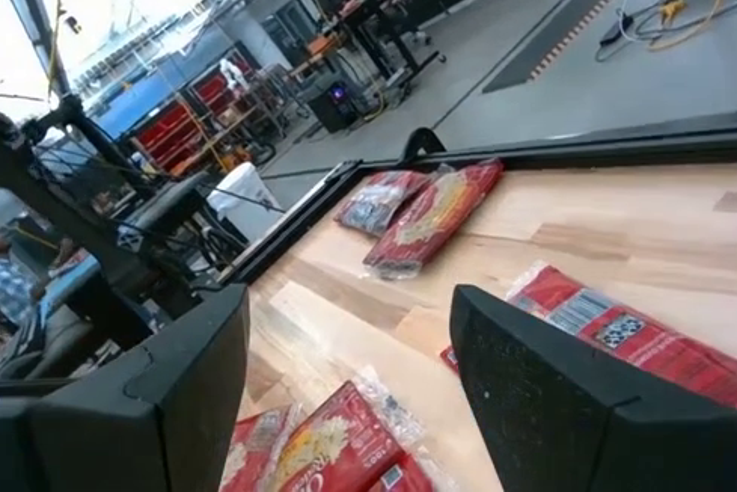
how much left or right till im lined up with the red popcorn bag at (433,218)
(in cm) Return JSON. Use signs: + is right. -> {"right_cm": 12.7}
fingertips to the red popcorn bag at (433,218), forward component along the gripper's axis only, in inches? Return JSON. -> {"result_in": 16.0}
